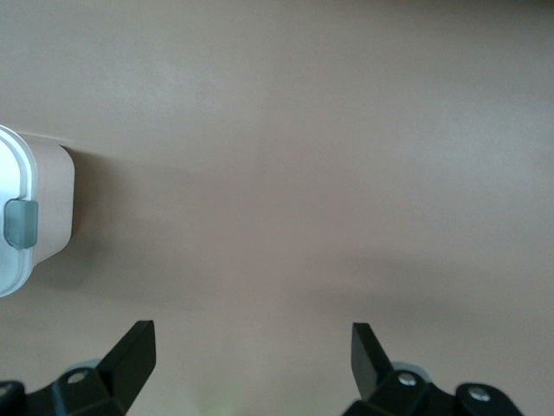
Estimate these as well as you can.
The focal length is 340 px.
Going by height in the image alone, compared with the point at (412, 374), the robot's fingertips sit higher.
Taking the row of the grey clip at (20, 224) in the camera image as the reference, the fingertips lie below it.
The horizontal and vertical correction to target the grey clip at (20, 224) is 32.5 cm to the left and 0.9 cm up.
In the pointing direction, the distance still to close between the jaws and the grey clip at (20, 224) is 27.5 cm.
